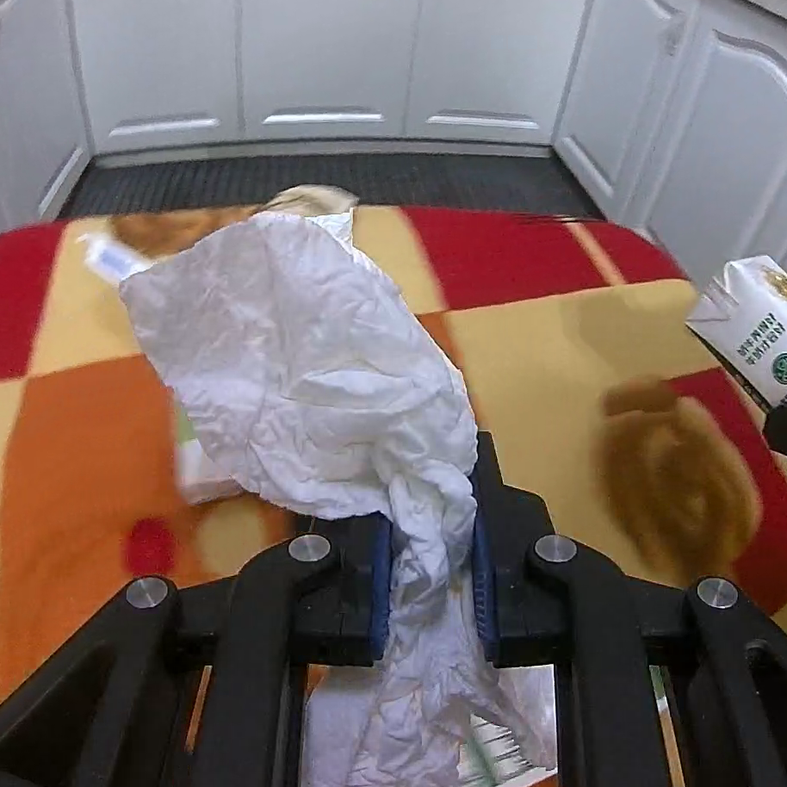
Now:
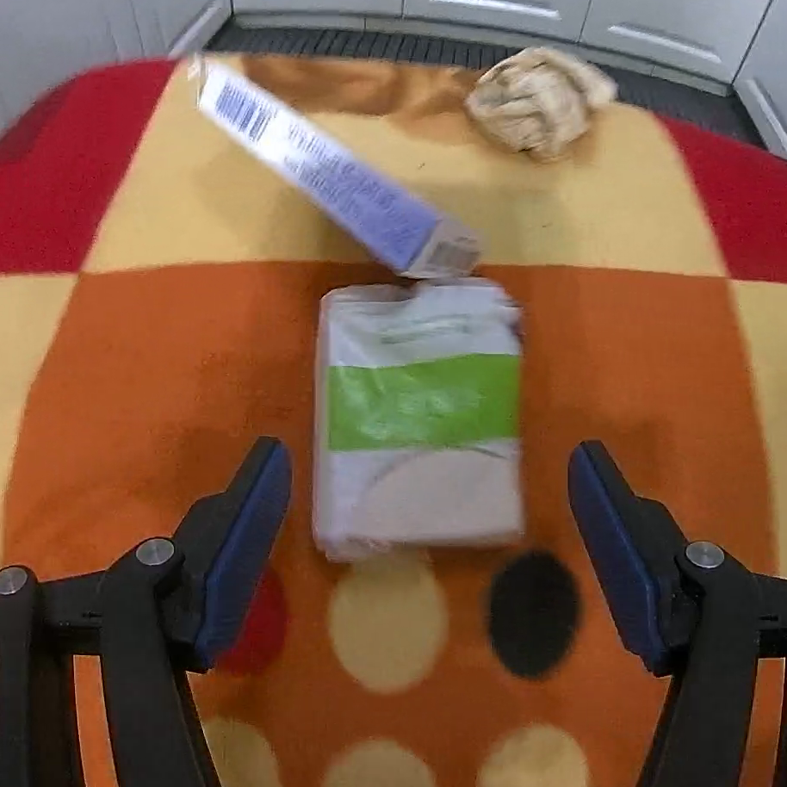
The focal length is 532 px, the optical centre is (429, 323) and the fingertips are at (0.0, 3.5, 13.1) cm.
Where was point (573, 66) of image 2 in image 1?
[320, 194]
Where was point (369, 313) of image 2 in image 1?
[211, 373]
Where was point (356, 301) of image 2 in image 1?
[202, 367]
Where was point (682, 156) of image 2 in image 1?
[415, 232]
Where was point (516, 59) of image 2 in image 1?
[284, 197]
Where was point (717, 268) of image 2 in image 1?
[438, 305]
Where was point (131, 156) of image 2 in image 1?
[46, 297]
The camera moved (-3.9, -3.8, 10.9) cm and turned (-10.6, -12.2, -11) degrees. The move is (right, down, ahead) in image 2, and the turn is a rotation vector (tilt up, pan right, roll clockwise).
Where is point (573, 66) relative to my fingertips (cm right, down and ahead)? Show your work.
Same point in image 1: (320, 194)
Lens distortion: too large to triangulate
Estimated depth: about 19.9 cm
Right of the camera: about 6.0 cm
Down from the camera: about -10.8 cm
Offset = (right, down, depth) - fingertips = (6.0, -10.8, 19.9) - (0.0, 3.5, 13.1) = (6.0, -14.3, 6.8) cm
Would closing now pinch that exact spot? no
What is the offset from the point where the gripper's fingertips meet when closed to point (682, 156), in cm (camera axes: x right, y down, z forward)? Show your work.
Same point in image 1: (415, 232)
Lens distortion: too large to triangulate
Estimated depth: about 23.3 cm
Right of the camera: about 12.6 cm
Down from the camera: about -8.3 cm
Offset = (right, down, depth) - fingertips = (12.6, -8.3, 23.3) - (0.0, 3.5, 13.1) = (12.6, -11.8, 10.2) cm
Would closing now pinch that exact spot? no
